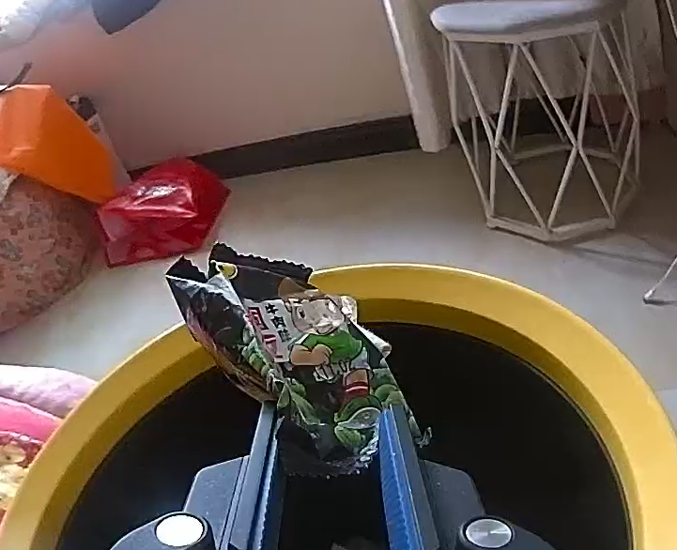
1. Depth estimate for the spot at 161,290, please.
a: 2.91 meters
b: 1.34 meters
b
2. In this picture, how far from the camera is the spot at 189,239?
a: 1.44 meters
b: 0.88 meters
a
3. Depth to the spot at 70,186, please.
a: 0.88 meters
b: 0.54 meters
c: 2.35 meters
d: 1.44 meters
d
4. how far is the spot at 209,86 from the spot at 70,186 in real life
a: 0.11 meters
b: 0.97 meters
c: 0.46 meters
d: 0.22 meters
c
5. Determine whether the spot at 273,214 is positioned at a distance of less than 0.6 meters from the camera.
a: No
b: Yes
a
6. What's the camera's distance to the spot at 373,248?
a: 0.36 meters
b: 1.20 meters
c: 0.65 meters
b
7. Please compute the straight-line distance between the spot at 111,48 and the spot at 373,248.
a: 2.29 meters
b: 0.94 meters
c: 1.47 meters
b
